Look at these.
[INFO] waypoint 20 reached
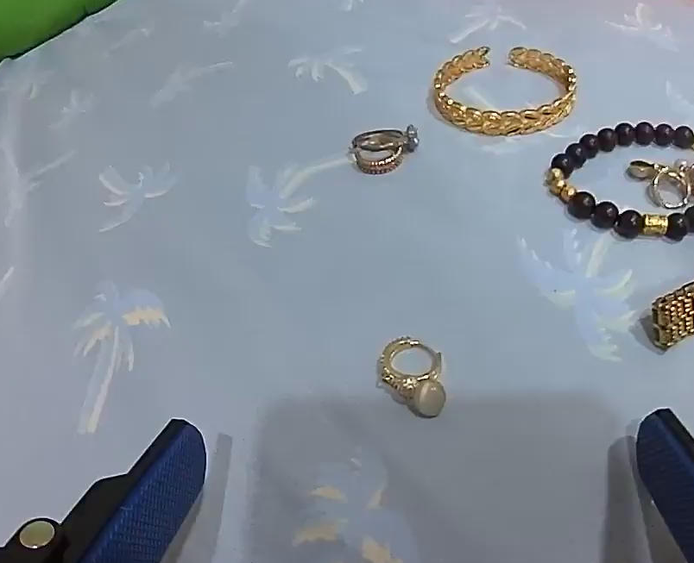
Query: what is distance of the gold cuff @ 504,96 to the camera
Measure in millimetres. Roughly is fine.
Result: 199
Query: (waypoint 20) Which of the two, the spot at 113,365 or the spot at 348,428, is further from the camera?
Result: spot at 113,365
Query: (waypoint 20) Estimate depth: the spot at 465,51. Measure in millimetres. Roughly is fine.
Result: 229
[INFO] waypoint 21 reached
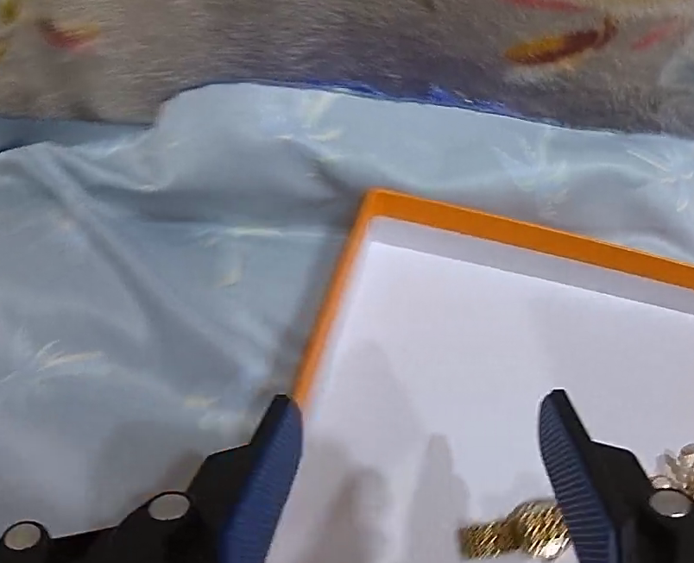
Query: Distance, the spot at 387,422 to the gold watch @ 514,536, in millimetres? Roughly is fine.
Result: 62
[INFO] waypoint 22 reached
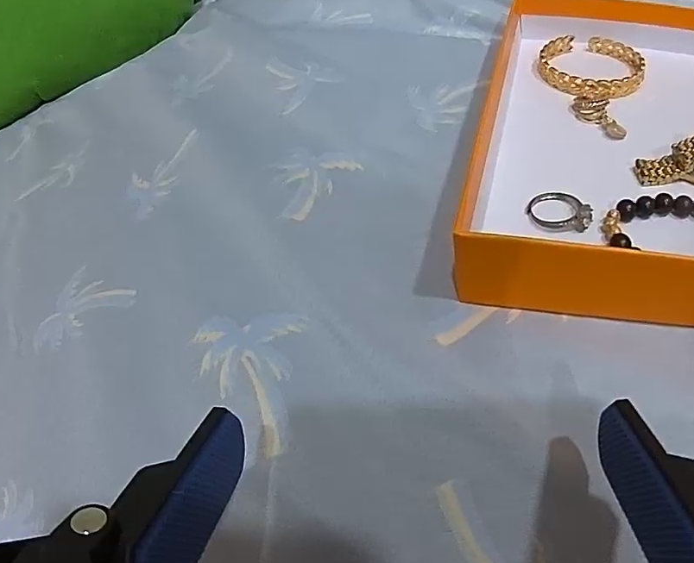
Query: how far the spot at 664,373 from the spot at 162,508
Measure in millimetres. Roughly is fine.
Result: 133
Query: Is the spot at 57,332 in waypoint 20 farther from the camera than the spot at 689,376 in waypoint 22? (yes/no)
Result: yes
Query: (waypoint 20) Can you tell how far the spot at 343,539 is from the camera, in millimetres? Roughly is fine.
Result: 112
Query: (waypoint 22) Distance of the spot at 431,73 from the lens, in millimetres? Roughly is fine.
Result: 267
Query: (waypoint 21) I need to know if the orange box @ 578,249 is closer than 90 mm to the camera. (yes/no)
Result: no
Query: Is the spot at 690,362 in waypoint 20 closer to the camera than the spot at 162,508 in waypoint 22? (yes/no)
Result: no
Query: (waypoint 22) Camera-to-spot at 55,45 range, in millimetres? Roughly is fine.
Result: 360
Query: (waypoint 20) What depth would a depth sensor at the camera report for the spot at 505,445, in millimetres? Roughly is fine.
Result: 117
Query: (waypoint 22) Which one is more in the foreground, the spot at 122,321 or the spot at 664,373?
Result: spot at 664,373
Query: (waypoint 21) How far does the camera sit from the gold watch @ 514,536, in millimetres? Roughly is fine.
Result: 164
